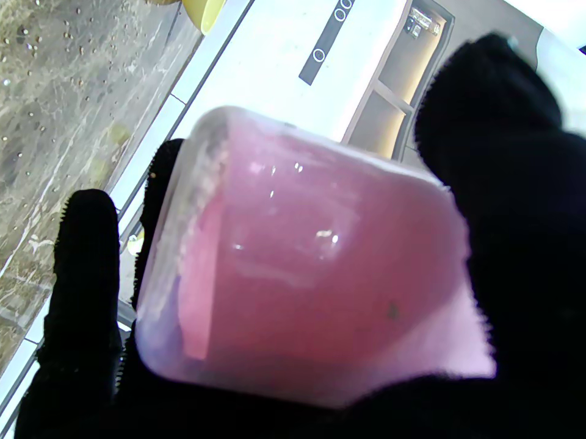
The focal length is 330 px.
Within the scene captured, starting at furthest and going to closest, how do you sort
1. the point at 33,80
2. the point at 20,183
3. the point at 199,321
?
the point at 20,183
the point at 33,80
the point at 199,321

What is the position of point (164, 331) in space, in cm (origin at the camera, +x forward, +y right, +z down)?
(7.1, -2.8, 2.5)

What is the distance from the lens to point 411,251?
0.082 m

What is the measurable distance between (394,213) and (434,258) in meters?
0.014

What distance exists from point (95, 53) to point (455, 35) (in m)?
0.959

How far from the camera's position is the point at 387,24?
2.723 feet

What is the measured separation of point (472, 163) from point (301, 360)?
5.4 cm

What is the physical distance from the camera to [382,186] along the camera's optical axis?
3.19 inches

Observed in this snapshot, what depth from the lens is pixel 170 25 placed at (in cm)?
36.4

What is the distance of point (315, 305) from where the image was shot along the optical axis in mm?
76

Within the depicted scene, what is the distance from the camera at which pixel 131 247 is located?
1.780ft

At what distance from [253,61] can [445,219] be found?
26.86 inches

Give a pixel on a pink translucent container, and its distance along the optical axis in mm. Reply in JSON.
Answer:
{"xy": [304, 268], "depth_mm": 75}

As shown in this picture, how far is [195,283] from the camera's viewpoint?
2.72 inches

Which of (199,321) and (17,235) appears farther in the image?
(17,235)

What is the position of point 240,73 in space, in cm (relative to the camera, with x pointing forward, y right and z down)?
(66.2, -10.6, -29.4)

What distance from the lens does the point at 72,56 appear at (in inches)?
8.12

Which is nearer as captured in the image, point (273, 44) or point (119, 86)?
point (119, 86)
